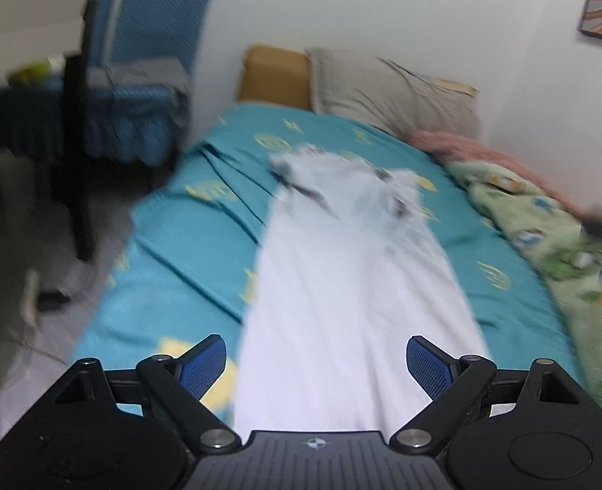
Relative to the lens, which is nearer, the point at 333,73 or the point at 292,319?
the point at 292,319

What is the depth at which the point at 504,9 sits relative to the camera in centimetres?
97.2

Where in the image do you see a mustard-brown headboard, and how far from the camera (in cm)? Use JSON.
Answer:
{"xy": [276, 77], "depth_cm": 104.5}

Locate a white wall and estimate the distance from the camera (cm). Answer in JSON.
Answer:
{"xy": [381, 5], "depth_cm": 101.7}

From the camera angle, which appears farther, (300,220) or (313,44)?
(313,44)

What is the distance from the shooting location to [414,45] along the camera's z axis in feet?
3.621

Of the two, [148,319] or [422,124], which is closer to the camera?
[148,319]

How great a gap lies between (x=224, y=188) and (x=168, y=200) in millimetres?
88

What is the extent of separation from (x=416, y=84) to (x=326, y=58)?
33.1 centimetres

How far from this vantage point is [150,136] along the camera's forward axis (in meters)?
0.893

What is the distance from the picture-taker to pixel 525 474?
3.9 centimetres

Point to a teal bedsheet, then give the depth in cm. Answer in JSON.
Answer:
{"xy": [206, 225], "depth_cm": 41.6}

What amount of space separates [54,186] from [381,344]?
118.4cm

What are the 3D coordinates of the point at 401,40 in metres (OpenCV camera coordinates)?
(0.382, -0.804, 1.096)

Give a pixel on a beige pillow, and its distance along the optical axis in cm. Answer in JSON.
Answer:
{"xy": [386, 95], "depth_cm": 102.2}

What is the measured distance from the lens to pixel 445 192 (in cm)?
83.0

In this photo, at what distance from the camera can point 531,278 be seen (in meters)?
0.578

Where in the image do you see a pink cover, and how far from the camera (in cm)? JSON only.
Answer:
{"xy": [471, 147], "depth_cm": 90.5}

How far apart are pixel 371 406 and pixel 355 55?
1120mm

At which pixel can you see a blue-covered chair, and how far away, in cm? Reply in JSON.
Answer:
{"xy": [152, 59], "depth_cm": 104.9}

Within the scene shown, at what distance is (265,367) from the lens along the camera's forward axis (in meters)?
0.262

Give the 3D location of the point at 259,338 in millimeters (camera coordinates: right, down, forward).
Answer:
(-36, 80, 282)

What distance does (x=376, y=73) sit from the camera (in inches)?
40.13
